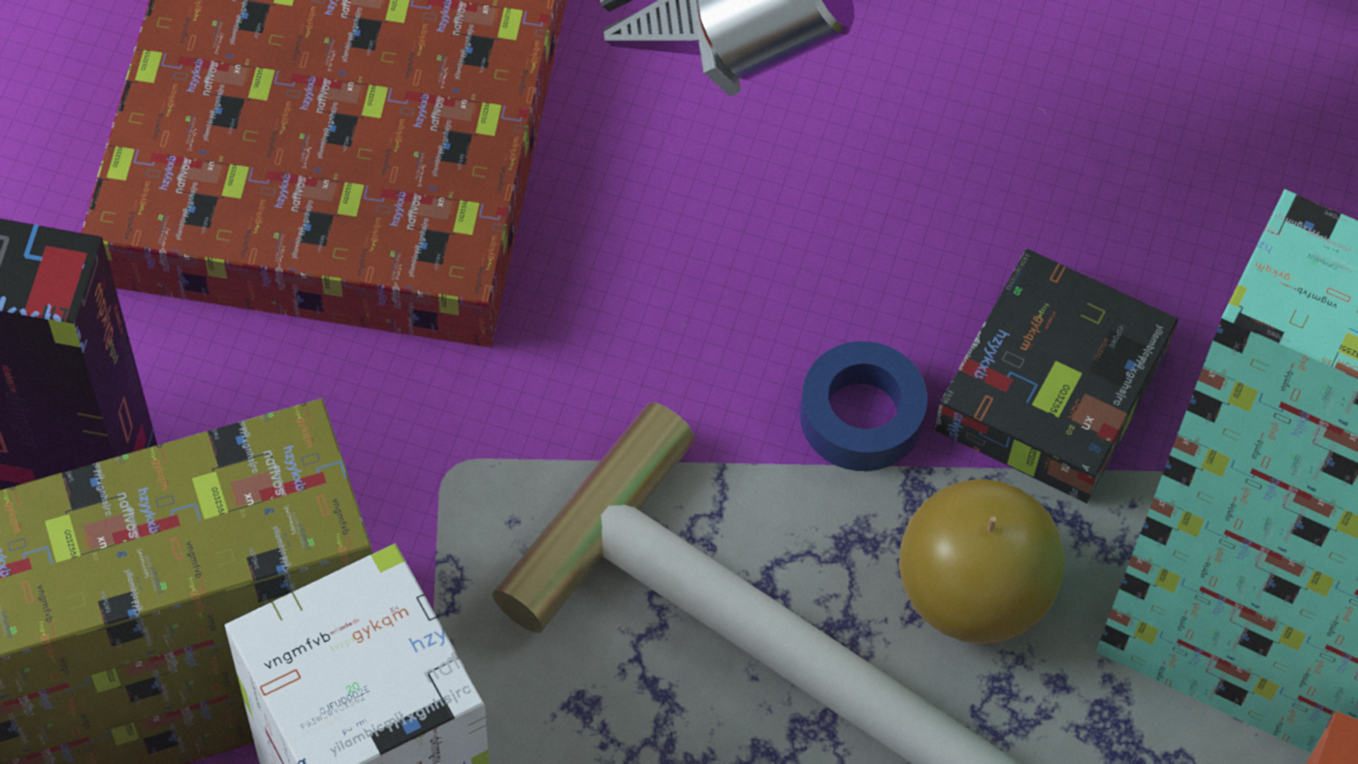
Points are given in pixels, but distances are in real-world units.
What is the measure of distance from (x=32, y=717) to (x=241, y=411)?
0.212m

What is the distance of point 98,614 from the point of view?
116.8cm

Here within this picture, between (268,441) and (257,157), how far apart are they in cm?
23.0

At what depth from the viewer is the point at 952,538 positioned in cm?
129.8

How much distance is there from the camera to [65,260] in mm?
1200

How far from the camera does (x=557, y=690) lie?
1.327 metres

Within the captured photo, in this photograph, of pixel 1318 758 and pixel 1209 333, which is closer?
pixel 1318 758

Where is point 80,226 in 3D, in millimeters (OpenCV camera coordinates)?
(-269, -70, 1424)

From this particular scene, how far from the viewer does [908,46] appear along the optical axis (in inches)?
58.33

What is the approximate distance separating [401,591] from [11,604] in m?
0.150

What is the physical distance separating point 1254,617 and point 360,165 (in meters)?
0.439

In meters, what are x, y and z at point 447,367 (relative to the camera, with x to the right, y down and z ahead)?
(-0.102, -0.006, 1.396)

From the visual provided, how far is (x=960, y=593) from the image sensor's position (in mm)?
1295

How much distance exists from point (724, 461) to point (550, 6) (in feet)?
0.745

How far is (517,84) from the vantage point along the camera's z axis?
55.75 inches

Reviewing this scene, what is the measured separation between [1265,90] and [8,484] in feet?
1.975

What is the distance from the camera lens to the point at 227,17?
56.23 inches

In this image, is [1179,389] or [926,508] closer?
[926,508]

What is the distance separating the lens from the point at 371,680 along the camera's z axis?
1121 mm

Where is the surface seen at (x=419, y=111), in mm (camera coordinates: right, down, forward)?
(-116, -120, 1408)
